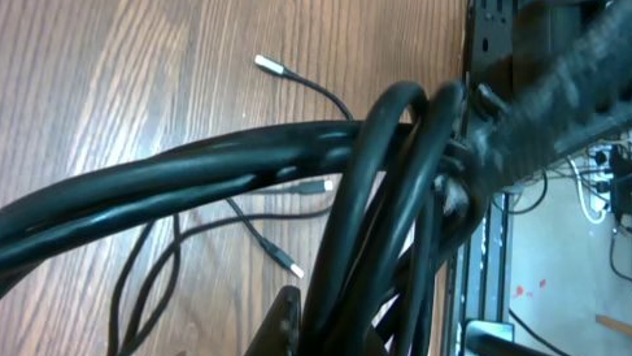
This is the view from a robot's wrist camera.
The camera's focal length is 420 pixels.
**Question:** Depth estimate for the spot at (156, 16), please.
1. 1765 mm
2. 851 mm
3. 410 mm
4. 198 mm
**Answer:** 3

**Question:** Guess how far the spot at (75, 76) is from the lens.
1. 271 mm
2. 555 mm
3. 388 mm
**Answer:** 3

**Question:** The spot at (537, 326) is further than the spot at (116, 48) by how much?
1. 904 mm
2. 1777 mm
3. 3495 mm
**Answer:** 1

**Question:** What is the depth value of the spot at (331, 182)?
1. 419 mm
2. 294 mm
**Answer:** 1

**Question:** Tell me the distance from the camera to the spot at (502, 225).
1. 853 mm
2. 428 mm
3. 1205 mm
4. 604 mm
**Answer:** 2

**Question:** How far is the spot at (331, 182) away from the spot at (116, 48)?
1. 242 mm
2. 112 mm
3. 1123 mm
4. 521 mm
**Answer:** 1

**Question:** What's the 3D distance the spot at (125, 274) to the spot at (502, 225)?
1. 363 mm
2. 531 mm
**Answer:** 1

